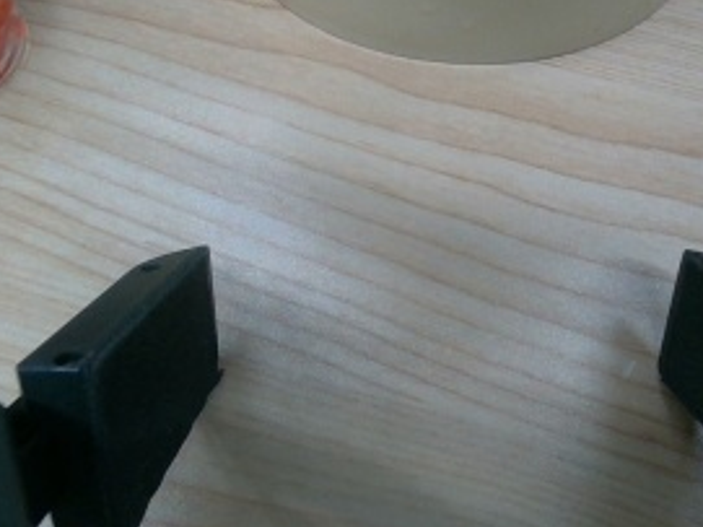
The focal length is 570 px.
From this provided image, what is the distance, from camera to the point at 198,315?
0.303ft

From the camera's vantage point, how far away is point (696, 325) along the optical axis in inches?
3.41

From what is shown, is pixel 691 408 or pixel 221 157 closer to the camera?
pixel 691 408

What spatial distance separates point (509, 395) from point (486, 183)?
2.05 inches

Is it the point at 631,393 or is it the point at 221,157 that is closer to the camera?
the point at 631,393

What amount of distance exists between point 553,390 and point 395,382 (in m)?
0.034

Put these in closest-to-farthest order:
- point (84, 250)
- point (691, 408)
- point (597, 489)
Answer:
point (691, 408), point (597, 489), point (84, 250)

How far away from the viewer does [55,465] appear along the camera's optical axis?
0.069 meters

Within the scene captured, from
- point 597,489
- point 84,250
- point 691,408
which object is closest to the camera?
point 691,408

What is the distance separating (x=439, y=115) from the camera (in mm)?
148

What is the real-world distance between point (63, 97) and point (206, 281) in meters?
0.096

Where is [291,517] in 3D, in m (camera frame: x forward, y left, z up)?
(0.113, 0.012, -0.051)

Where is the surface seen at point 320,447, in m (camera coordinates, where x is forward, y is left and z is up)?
(0.118, 0.006, -0.038)

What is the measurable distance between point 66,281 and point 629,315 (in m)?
0.130

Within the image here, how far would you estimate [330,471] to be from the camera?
11.6cm

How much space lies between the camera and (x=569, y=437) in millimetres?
115

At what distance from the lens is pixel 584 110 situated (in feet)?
0.475

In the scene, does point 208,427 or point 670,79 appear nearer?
point 208,427

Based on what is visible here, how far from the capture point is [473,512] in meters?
0.111

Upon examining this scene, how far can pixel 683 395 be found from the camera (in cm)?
9.7

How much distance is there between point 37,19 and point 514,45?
0.454 feet

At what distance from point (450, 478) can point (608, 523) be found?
3.2 centimetres

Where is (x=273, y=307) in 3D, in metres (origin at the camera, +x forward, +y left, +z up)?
(0.130, 0.018, -0.010)
